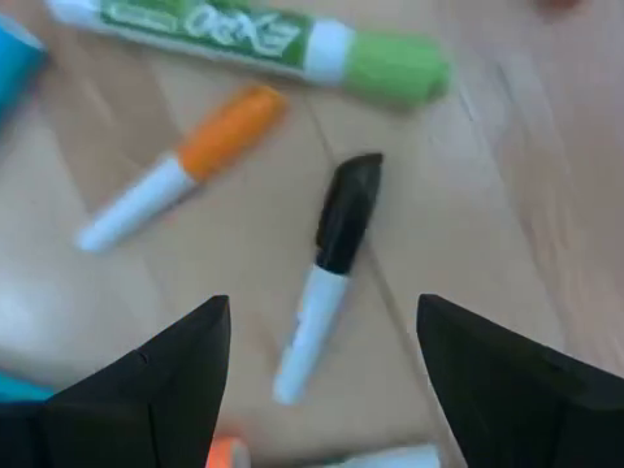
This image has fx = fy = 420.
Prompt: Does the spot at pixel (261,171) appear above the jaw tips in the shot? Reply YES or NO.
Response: YES.

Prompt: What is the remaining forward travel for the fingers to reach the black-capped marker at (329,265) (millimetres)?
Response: 24 mm in the pointing direction.

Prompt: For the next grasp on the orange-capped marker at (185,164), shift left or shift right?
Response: I'd say left.

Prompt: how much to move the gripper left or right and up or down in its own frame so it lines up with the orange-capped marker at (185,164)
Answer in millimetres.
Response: Move the gripper 42 mm to the left and 30 mm up.

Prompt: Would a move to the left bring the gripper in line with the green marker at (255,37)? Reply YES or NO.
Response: YES

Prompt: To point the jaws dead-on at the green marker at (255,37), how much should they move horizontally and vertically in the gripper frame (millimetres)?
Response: Aligning the claw with the green marker at (255,37) in the gripper's frame takes 18 mm to the left and 67 mm up.

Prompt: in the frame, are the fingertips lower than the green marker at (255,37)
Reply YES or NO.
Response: YES.

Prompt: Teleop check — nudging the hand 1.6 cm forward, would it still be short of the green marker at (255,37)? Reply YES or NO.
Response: YES

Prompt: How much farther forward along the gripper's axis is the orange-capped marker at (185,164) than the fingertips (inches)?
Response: Looks like 1.5 in.

